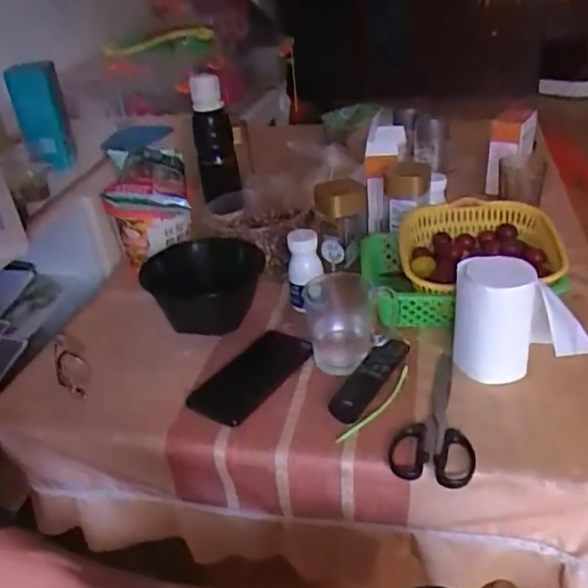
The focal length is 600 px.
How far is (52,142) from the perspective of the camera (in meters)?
1.096

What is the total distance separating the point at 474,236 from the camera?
0.865 metres

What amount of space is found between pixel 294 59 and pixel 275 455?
1934 millimetres

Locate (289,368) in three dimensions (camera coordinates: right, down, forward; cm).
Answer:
(-0.5, 9.0, 72.7)

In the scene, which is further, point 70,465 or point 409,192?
point 409,192

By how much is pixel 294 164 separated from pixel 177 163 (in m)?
0.251

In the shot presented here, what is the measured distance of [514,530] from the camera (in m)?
0.598

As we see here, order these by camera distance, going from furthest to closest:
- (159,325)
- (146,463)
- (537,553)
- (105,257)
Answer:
(105,257)
(159,325)
(146,463)
(537,553)

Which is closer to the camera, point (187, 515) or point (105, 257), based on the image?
point (187, 515)

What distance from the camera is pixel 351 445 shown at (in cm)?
61.3

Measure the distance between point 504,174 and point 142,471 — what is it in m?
0.703

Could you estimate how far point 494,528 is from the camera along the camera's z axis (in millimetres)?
604

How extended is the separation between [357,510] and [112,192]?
0.522 m

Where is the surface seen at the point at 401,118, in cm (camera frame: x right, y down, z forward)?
(17.1, -28.0, 95.9)

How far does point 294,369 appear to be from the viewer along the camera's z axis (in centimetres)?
72.2

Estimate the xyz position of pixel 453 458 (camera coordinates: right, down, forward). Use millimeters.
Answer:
(156, 161, 590)

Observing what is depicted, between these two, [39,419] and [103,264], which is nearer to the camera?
[39,419]

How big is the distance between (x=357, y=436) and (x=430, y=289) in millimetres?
211

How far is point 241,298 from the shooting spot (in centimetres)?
83.3

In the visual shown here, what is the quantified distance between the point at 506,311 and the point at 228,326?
0.367 m

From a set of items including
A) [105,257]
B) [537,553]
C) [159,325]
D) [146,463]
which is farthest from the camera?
[105,257]

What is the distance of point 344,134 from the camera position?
4.309 feet

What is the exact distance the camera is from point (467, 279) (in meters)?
0.617
